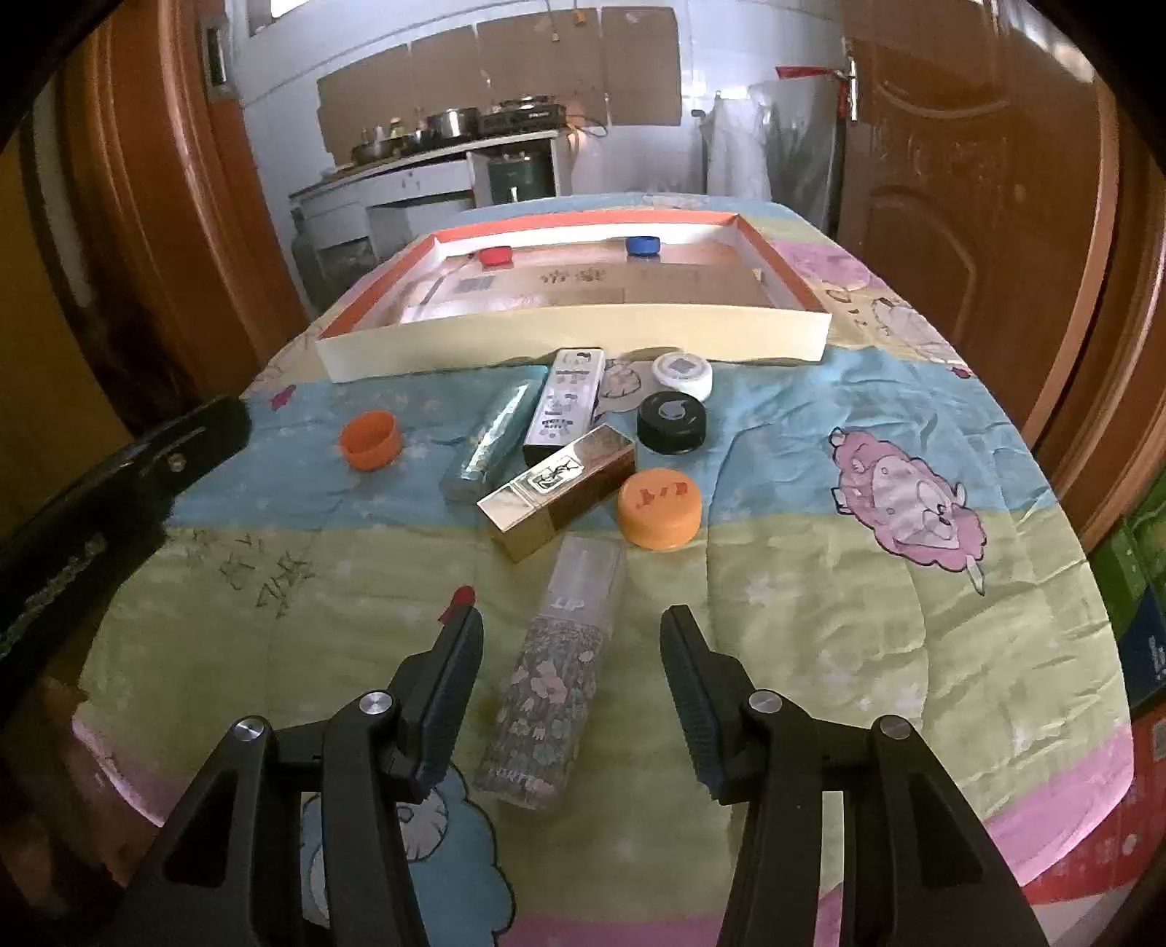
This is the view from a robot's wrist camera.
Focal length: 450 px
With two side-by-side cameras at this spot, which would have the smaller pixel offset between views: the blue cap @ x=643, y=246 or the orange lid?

the blue cap

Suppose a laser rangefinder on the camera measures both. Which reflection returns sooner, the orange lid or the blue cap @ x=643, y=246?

the orange lid

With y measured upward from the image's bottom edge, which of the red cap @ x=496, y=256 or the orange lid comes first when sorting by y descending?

the red cap

